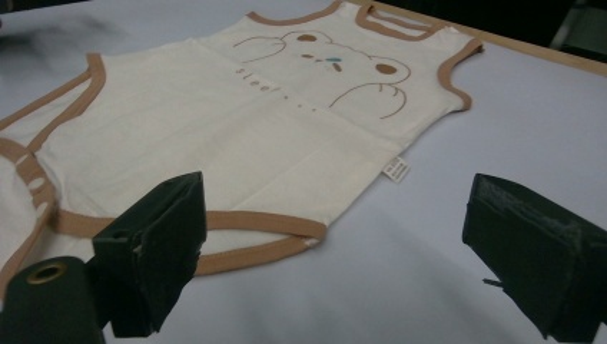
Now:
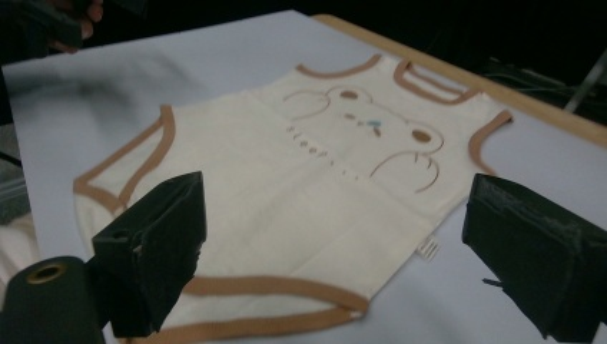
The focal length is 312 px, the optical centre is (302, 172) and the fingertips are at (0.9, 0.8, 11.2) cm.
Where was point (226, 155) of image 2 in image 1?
[164, 98]
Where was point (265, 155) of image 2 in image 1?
[209, 95]
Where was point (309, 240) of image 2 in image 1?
[257, 172]
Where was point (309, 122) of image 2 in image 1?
[262, 63]
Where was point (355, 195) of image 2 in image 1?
[312, 125]
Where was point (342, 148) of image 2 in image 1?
[298, 84]
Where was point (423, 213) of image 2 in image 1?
[390, 136]
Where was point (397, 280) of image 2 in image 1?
[361, 203]
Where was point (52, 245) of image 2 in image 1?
out of view
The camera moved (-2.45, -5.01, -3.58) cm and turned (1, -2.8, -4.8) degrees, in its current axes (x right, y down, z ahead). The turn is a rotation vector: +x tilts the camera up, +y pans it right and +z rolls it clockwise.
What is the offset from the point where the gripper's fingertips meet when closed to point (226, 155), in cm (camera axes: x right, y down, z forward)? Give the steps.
Match in image 1: (164, 98)
Lens distortion: small
Without the rotation = (164, 98) rotated by (-1, 2.8, 4.8) degrees = (189, 95)
Shift in y = 95 - 155 = -60 px
Pixels from centre = 95 - 172 = -77 px
Depth = (focal length * move down - pixels from centre * move ahead) / shift = (312 * (-5.01) - (-77) * (-3.58)) / (-60) = (-1563.12 - 275.66) / (-60) = -1838.78 / (-60) = 30.6 cm
Right of the camera = (x - centre x) * depth / focal length = (226 - 302) * 30.6 / 312 = -7.5 cm
Down from the camera = (y - centre y) * depth / focal length = (155 - 172) * 30.6 / 312 = -1.7 cm
From the fingertips = (right, down, depth) - fingertips = (-7.5, -1.7, 30.6) - (0.9, 0.8, 11.2) = (-8.4, -2.5, 19.4) cm
Between the fingers? no
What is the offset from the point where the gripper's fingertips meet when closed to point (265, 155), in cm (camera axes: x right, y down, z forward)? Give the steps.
Match in image 1: (209, 95)
Lens distortion: small
Without the rotation = (209, 95) rotated by (-1, 2.8, 4.8) degrees = (232, 95)
Shift in y = 95 - 155 = -60 px
Pixels from centre = 95 - 172 = -77 px
Depth = (focal length * move down - pixels from centre * move ahead) / shift = (312 * (-5.01) - (-77) * (-3.58)) / (-60) = (-1563.12 - 275.66) / (-60) = -1838.78 / (-60) = 30.6 cm
Right of the camera = (x - centre x) * depth / focal length = (265 - 302) * 30.6 / 312 = -3.6 cm
Down from the camera = (y - centre y) * depth / focal length = (155 - 172) * 30.6 / 312 = -1.7 cm
From the fingertips = (right, down, depth) - fingertips = (-3.6, -1.7, 30.6) - (0.9, 0.8, 11.2) = (-4.5, -2.5, 19.4) cm
Between the fingers? no
